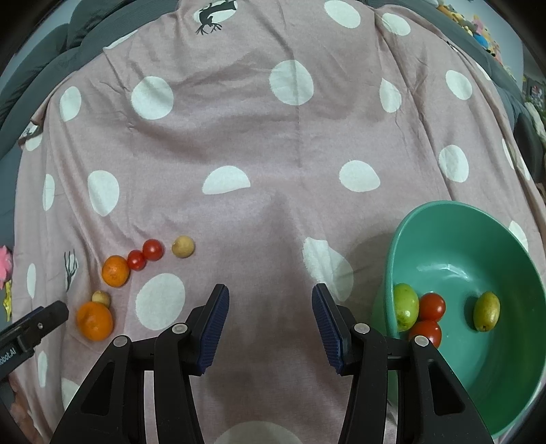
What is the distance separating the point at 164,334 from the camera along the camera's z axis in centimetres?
6.9

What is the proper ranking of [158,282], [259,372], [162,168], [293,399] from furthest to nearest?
[162,168], [158,282], [259,372], [293,399]

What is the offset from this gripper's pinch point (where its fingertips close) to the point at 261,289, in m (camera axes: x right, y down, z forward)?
(-0.011, 0.015, 0.062)

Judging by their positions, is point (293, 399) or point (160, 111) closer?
point (293, 399)

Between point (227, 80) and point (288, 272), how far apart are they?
0.831ft

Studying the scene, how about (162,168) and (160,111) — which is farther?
(162,168)

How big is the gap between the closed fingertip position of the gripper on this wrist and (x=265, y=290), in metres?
0.063

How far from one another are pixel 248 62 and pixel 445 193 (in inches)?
14.31

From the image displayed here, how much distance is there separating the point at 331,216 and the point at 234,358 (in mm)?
190

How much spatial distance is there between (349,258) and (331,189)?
0.399ft

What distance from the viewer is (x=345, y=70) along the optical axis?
24.0 cm

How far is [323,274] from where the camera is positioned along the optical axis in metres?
0.167

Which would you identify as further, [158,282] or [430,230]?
[158,282]

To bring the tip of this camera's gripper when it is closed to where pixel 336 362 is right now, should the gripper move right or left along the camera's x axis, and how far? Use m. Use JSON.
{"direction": "right", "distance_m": 0.024}

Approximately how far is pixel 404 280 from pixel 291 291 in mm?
112

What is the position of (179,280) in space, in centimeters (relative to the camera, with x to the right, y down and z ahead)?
(-10.3, 5.2, 21.4)

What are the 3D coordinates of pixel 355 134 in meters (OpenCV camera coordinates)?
(0.138, -0.166, 0.303)

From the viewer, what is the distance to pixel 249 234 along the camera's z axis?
232 millimetres

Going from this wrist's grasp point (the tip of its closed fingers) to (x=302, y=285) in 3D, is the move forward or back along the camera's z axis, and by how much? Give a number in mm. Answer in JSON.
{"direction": "forward", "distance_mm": 37}

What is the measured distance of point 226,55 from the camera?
20.1 centimetres

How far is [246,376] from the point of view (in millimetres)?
139

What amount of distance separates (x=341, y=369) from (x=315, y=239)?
0.144 m

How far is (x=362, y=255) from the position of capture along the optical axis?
20.5cm

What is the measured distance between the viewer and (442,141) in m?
0.257

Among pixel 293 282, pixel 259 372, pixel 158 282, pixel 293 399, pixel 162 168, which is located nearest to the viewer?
pixel 293 399

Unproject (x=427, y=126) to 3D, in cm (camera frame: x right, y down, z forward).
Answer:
(28.0, -19.5, 26.5)

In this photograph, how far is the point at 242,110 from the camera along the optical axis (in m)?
0.251
